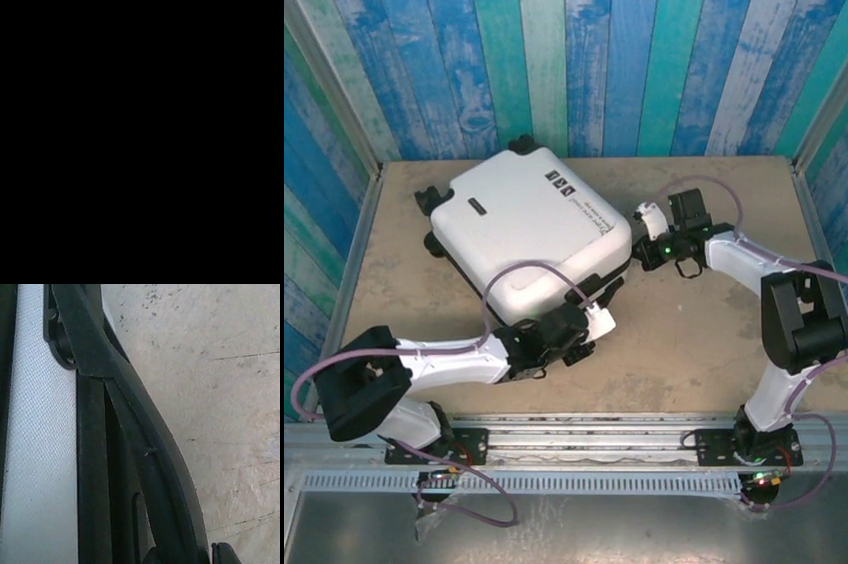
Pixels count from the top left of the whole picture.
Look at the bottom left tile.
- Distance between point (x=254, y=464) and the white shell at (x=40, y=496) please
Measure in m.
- My estimate is 0.096 meters.
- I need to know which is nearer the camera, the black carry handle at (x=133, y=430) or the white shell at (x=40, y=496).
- The black carry handle is closer to the camera.
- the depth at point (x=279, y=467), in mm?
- Roughly 157 millimeters.
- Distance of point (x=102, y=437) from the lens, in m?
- 0.133 meters.
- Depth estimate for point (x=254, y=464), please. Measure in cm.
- 16.3 centimeters from the camera.
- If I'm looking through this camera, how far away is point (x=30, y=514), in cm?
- Roughly 11.3 centimeters from the viewpoint.
